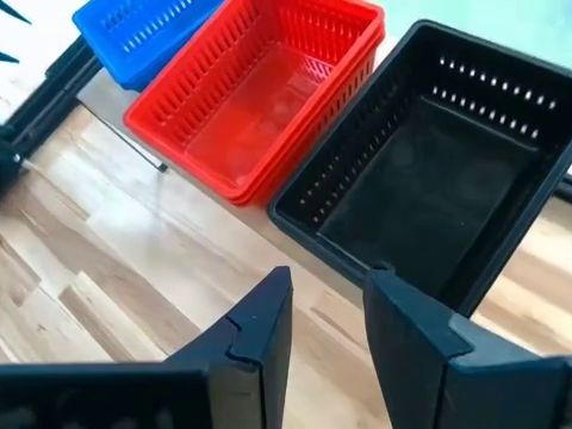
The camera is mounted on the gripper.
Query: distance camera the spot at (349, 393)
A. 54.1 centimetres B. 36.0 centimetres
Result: B
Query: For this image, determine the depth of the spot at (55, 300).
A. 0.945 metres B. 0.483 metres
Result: B
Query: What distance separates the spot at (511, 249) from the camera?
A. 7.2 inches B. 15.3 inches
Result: A
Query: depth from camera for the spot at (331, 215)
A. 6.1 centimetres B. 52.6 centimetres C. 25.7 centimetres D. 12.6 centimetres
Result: C
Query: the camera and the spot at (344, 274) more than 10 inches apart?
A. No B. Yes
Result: A
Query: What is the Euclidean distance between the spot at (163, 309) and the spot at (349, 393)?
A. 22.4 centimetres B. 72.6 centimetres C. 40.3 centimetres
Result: A
